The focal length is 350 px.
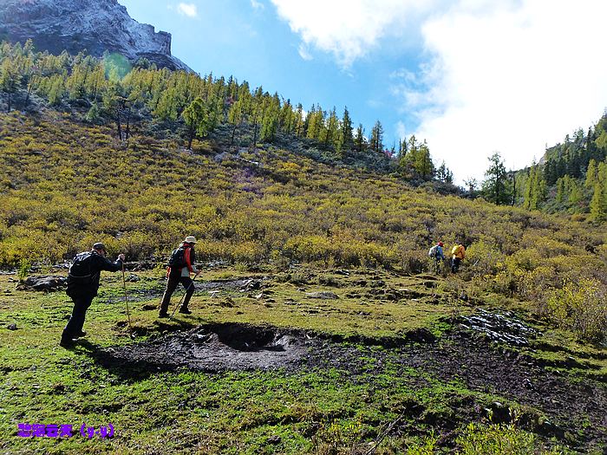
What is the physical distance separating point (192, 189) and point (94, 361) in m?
30.7

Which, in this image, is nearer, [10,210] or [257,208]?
[10,210]

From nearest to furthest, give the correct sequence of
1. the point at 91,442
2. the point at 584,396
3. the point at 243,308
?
the point at 91,442 → the point at 584,396 → the point at 243,308

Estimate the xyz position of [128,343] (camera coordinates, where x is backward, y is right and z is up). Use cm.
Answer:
(-624, -313, -208)

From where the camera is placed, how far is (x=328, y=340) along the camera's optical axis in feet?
22.0

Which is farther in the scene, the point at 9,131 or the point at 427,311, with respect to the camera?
the point at 9,131

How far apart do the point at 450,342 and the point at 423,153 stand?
74.6 m

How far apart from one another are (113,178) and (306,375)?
34996 millimetres

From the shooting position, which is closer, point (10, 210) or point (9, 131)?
point (10, 210)

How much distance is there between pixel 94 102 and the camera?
67.0m

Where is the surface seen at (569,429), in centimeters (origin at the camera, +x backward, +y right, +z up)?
(-468, 358, -272)

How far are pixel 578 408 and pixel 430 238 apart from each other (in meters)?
18.1

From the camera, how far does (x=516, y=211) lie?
36.0m

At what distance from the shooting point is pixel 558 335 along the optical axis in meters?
8.22

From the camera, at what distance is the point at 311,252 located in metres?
17.4

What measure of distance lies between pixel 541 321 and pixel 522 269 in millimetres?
4960

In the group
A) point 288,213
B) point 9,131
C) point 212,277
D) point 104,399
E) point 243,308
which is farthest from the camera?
point 9,131

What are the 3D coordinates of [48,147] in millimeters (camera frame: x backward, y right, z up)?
(-39875, -29262, 9141)

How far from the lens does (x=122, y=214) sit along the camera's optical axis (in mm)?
22500

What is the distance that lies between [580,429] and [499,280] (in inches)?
314

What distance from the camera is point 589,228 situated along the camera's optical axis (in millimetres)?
33688

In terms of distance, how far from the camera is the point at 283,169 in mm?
51906

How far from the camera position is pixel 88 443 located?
368 cm
